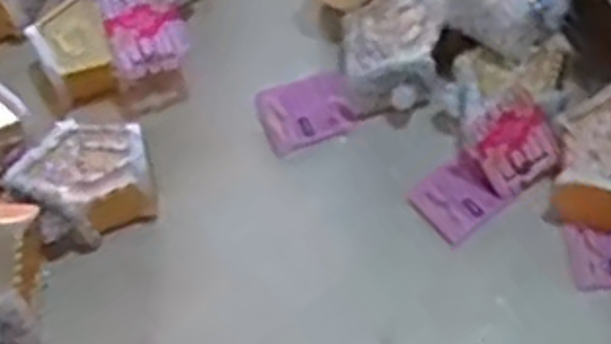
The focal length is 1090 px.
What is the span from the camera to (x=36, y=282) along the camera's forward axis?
2.092 ft

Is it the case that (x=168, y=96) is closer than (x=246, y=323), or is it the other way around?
(x=246, y=323)

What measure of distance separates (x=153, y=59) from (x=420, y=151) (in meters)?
0.179

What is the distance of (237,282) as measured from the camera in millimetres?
651

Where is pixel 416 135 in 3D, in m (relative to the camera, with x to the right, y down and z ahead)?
(0.071, -0.023, 0.698)

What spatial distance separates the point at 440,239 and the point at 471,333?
60 millimetres

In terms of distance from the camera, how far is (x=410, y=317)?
648mm

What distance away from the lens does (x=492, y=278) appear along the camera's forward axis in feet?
2.157

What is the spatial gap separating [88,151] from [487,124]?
239 mm

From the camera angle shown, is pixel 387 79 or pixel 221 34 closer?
pixel 387 79

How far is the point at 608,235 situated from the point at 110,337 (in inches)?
11.90

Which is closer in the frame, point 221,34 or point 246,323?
point 246,323

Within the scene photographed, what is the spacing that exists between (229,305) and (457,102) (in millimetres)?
187

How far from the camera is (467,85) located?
671mm

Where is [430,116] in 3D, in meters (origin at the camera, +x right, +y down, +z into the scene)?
(0.081, -0.036, 0.703)

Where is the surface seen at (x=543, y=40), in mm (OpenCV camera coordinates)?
(148, -82, 676)

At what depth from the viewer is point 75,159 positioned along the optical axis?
2.145 ft

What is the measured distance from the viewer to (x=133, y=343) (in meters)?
0.638

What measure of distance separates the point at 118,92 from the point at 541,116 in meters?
0.273

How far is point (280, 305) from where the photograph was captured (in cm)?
64.7

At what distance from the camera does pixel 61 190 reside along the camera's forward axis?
63.8cm
